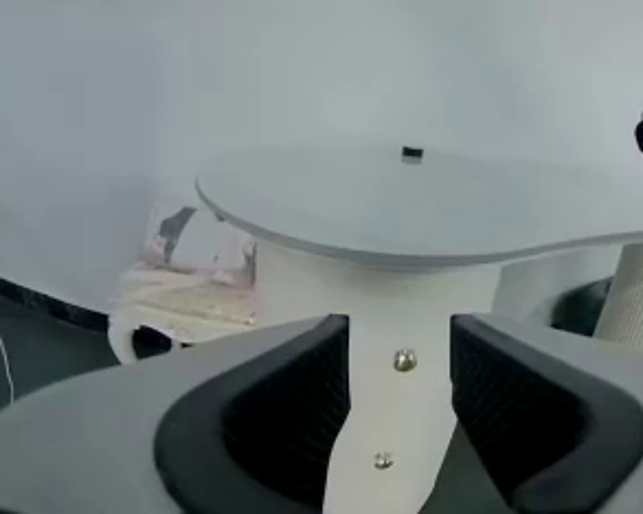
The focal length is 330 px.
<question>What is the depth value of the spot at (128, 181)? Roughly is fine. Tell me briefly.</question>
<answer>Measured from the camera, the spot at (128, 181) is 0.93 metres away.</answer>
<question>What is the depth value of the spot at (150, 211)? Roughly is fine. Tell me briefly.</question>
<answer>Measured from the camera, the spot at (150, 211) is 0.96 metres away.</answer>
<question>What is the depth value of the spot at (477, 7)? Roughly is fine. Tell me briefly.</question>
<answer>Measured from the camera, the spot at (477, 7) is 0.62 metres away.</answer>
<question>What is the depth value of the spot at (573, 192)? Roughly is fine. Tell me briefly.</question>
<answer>Measured from the camera, the spot at (573, 192) is 0.52 metres away.</answer>
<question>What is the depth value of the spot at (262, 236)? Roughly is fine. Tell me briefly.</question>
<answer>Measured from the camera, the spot at (262, 236) is 0.29 metres away.</answer>
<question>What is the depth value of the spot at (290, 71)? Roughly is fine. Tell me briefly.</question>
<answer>Measured from the camera, the spot at (290, 71) is 0.75 metres away.</answer>
